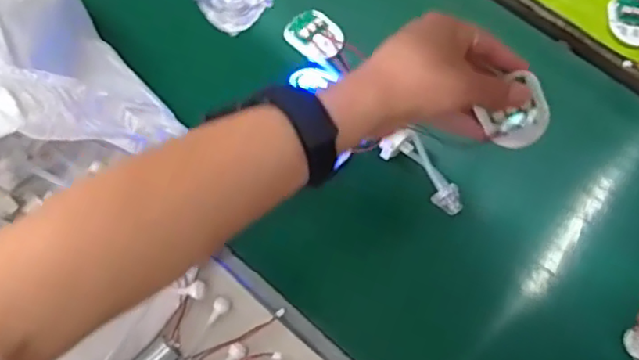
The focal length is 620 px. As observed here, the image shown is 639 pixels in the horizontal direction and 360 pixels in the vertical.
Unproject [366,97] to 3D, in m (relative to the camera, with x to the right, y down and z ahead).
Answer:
(0.029, -0.050, 0.376)

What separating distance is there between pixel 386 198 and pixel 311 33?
0.194m

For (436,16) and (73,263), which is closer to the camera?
(73,263)

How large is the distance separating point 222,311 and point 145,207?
8.14 inches

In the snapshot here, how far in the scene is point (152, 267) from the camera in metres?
0.329

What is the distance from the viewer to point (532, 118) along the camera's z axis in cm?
47.1

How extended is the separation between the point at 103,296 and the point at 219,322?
0.195 m

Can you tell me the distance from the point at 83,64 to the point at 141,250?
0.265 m

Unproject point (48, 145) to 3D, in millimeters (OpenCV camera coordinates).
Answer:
(-233, -30, 532)

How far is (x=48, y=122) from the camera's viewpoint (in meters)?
0.380

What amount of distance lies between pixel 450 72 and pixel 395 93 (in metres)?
0.051

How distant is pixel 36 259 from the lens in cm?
28.9

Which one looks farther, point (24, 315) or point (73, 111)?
point (73, 111)

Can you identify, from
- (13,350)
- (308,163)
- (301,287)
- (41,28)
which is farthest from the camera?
(301,287)

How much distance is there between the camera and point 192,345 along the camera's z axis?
49.2 centimetres

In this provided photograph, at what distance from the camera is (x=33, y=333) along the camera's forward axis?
289mm

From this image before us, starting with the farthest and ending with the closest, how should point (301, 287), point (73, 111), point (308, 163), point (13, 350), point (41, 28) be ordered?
1. point (301, 287)
2. point (41, 28)
3. point (73, 111)
4. point (308, 163)
5. point (13, 350)

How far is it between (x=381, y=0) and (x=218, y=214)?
0.465m

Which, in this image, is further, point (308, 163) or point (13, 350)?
point (308, 163)

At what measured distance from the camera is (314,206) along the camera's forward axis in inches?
25.98

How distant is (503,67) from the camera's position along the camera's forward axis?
1.499ft

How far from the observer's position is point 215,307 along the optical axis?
0.500 metres

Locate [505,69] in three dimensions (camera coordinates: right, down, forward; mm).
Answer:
(138, -82, 459)
